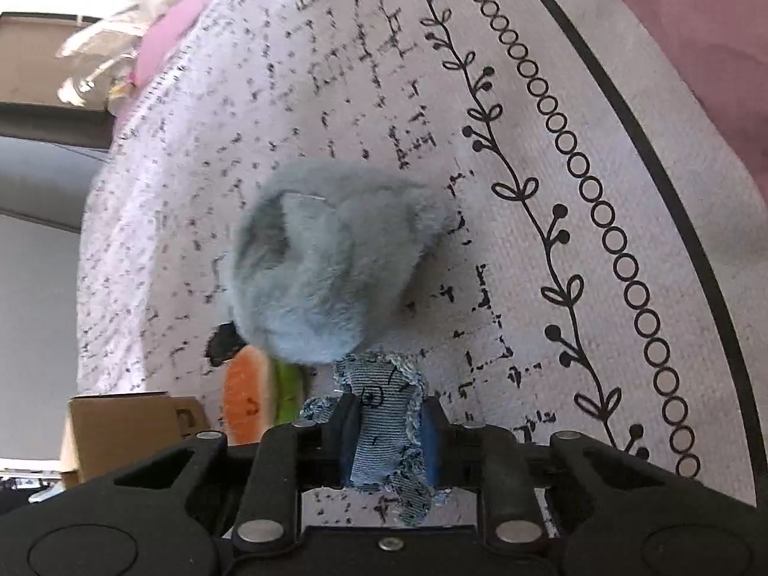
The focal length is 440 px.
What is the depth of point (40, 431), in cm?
107.9
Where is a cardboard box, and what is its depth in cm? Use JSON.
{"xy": [111, 432], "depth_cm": 21.8}
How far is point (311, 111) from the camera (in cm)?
25.0
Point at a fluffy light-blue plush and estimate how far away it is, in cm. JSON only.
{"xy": [330, 241], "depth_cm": 14.9}
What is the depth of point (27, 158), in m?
1.03
